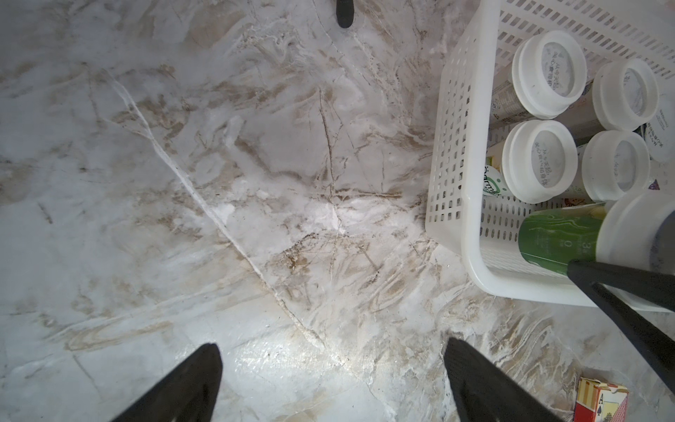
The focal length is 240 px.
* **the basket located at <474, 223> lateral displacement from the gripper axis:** Right: 9.9 centimetres
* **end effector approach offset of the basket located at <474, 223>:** 8.4 centimetres
